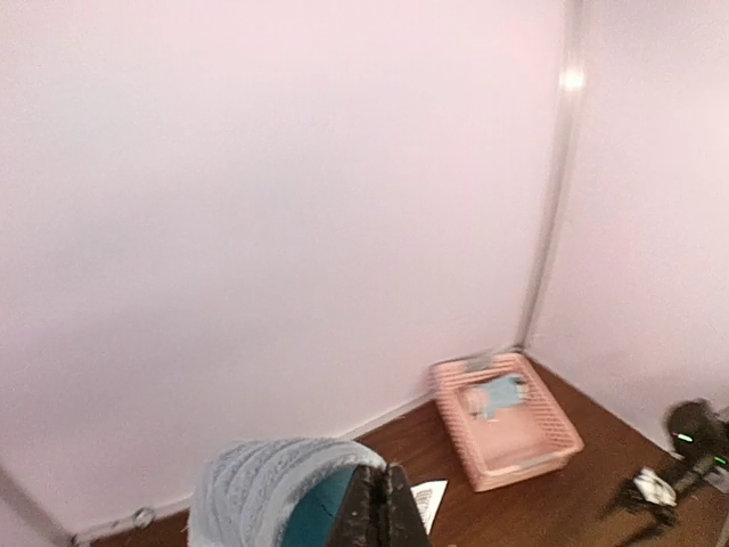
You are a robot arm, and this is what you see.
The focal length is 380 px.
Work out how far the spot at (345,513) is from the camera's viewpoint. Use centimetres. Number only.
6.9
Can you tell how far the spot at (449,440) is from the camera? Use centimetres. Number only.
73.0
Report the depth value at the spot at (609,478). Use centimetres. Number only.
60.7
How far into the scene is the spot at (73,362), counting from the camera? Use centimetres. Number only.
39.5
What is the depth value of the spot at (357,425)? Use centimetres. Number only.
76.8
